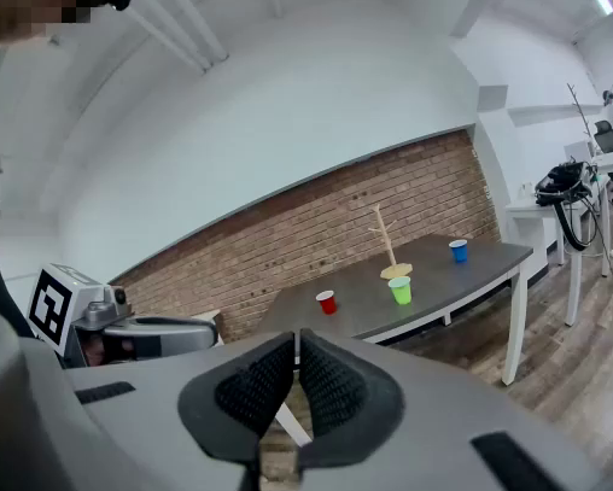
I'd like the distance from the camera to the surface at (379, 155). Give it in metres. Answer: 1.23 metres
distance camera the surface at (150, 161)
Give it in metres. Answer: 1.26 metres
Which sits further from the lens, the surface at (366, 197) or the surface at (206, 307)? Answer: The surface at (206, 307)
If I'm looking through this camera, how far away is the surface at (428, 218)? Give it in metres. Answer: 1.24 metres
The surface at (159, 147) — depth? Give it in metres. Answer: 1.23 metres
